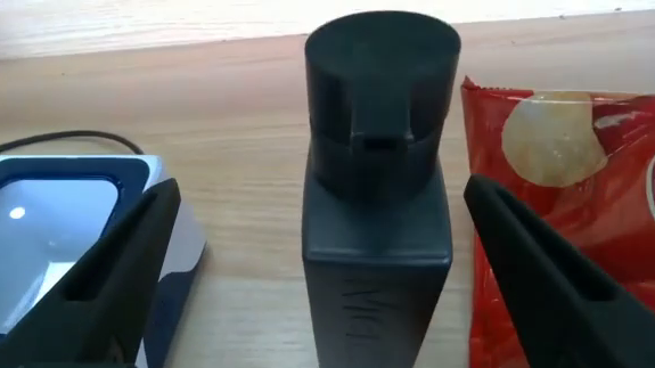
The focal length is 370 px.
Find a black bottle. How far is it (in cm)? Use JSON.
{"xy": [381, 52], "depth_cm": 7.1}
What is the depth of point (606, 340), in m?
0.066
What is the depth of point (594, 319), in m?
0.070
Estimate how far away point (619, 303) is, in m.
0.073
